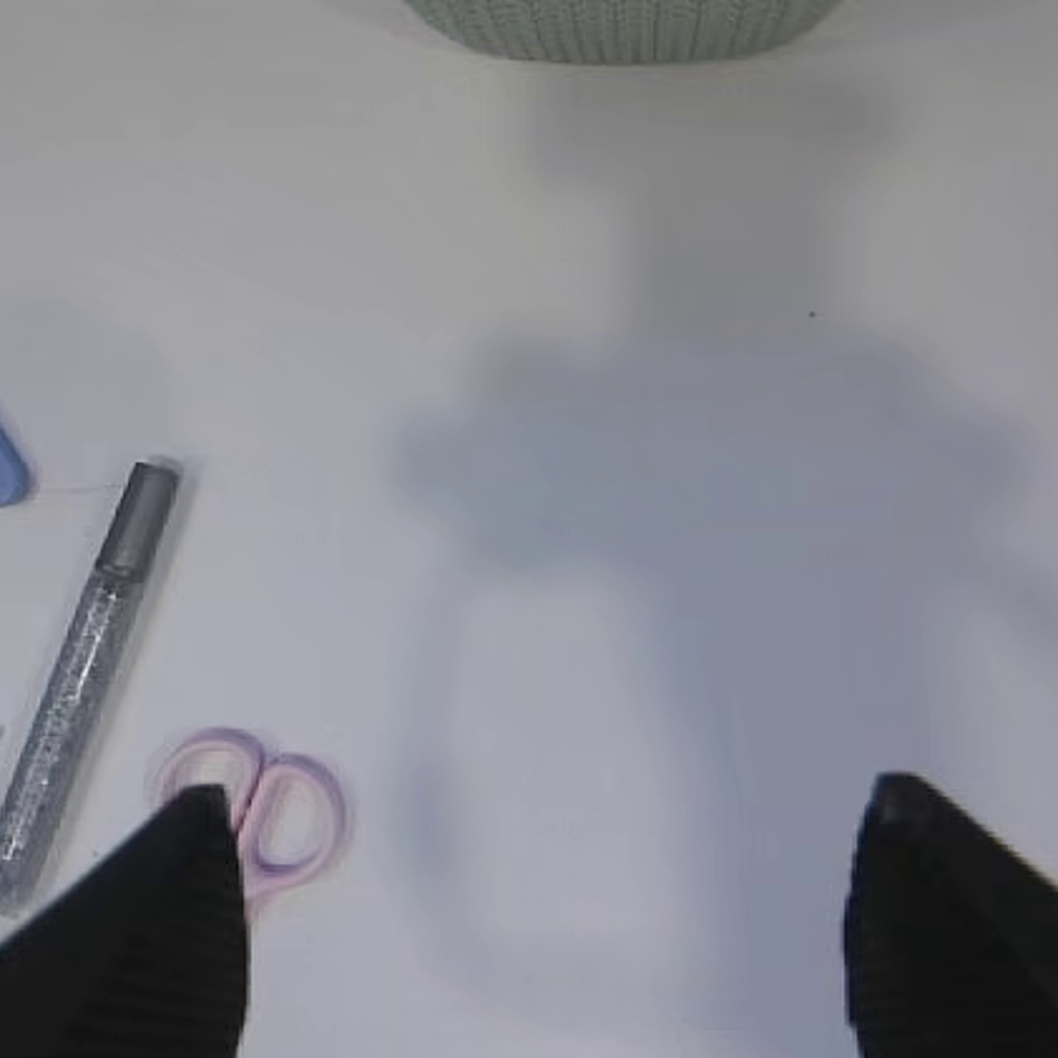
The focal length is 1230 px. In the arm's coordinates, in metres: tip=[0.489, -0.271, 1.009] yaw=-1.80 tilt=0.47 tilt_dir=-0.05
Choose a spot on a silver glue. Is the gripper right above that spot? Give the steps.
Silver glue: at (81, 679)
Going straight down, the gripper lands at: (596, 677)
Gap right in the image ≈ -0.143 m
Gap up in the image ≈ 0.000 m
Image right, in the arm's axes = (cos(yaw), sin(yaw)) = (cos(-1.80), sin(-1.80)) = (-0.227, -0.974)
Image up, in the arm's axes = (-sin(yaw), cos(yaw)) = (0.974, -0.227)
Move = gap right × image right + gap up × image up = -0.143 × (-0.227, -0.974) + 0.000 × (0.974, -0.227) = (0.032, 0.139) m
Target = tip + move = (0.489, -0.271) + (0.032, 0.139) = (0.521, -0.132) m
Distance to move = √(0.032² + 0.139²) = 0.143 m
Lined up (within 0.02 m)? 0.143 ≥ 0.02, so no
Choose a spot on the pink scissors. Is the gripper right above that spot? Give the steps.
Pink scissors: at (270, 810)
Going straight down, the gripper lands at: (596, 677)
Gap right in the image ≈ -0.091 m
Gap up in the image ≈ -0.037 m
Image right, in the arm's axes = (cos(yaw), sin(yaw)) = (cos(-1.80), sin(-1.80)) = (-0.227, -0.974)
Image up, in the arm's axes = (-sin(yaw), cos(yaw)) = (0.974, -0.227)
Move = gap right × image right + gap up × image up = -0.091 × (-0.227, -0.974) + (-0.037) × (0.974, -0.227) = (-0.015, 0.097) m
Target = tip + move = (0.489, -0.271) + (-0.015, 0.097) = (0.474, -0.174) m
Distance to move = √((-0.015)² + 0.097²) = 0.098 m
Lined up (within 0.02 m)? 0.098 ≥ 0.02, so no
